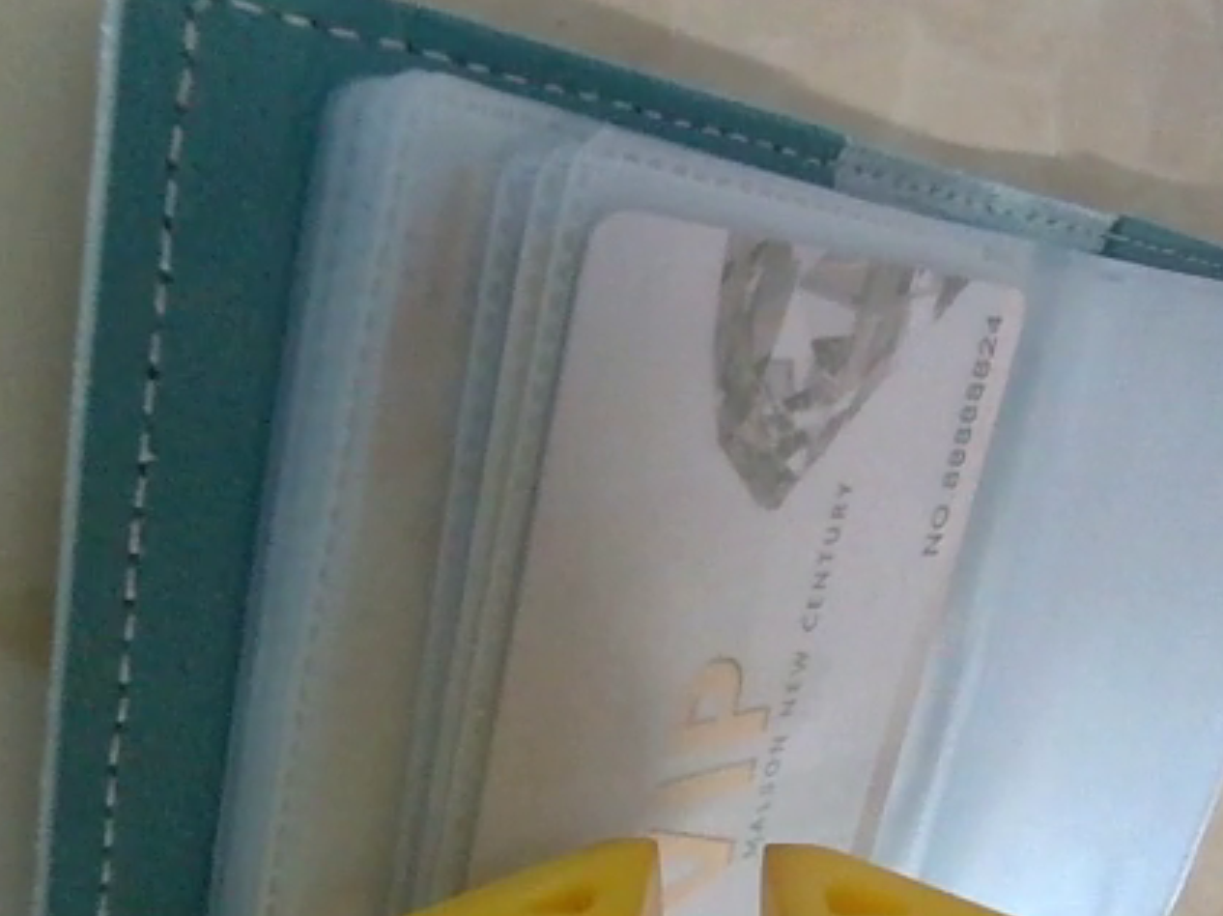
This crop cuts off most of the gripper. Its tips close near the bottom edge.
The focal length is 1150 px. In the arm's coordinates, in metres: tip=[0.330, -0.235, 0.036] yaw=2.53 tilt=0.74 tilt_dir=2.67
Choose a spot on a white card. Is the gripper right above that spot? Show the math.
White card: pixel (723, 618)
Spot straight below the gripper: (655, 854)
Gap right in the image ≈ 0.006 m
Gap up in the image ≈ 0.020 m
Image right, in the arm's axes = (cos(yaw), sin(yaw)) = (cos(2.53), sin(2.53)) = (-0.819, 0.574)
Image up, in the arm's axes = (-sin(yaw), cos(yaw)) = (-0.574, -0.819)
Move = gap right · image right + gap up · image up = 0.006 · (-0.819, 0.574) + 0.020 · (-0.574, -0.819) = (-0.016, -0.013) m
Goal = tip + move = (0.330, -0.235) + (-0.016, -0.013) = (0.314, -0.248) m
Length of the move = √((-0.016)² + (-0.013)²) = 0.021 m
Lined up (within 0.02 m)? 0.021 ≥ 0.02, so no
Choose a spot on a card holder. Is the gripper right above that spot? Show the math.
Card holder: pixel (172, 502)
Spot straight below the gripper: (655, 854)
Gap right in the image ≈ -0.032 m
Gap up in the image ≈ 0.039 m
Image right, in the arm's axes = (cos(yaw), sin(yaw)) = (cos(2.53), sin(2.53)) = (-0.819, 0.574)
Image up, in the arm's axes = (-sin(yaw), cos(yaw)) = (-0.574, -0.819)
Move = gap right · image right + gap up · image up = -0.032 · (-0.819, 0.574) + 0.039 · (-0.574, -0.819) = (0.004, -0.050) m
Goal = tip + move = (0.330, -0.235) + (0.004, -0.050) = (0.334, -0.285) m
Length of the move = √(0.004² + (-0.050)²) = 0.050 m
Lined up (within 0.02 m)? 0.050 ≥ 0.02, so no
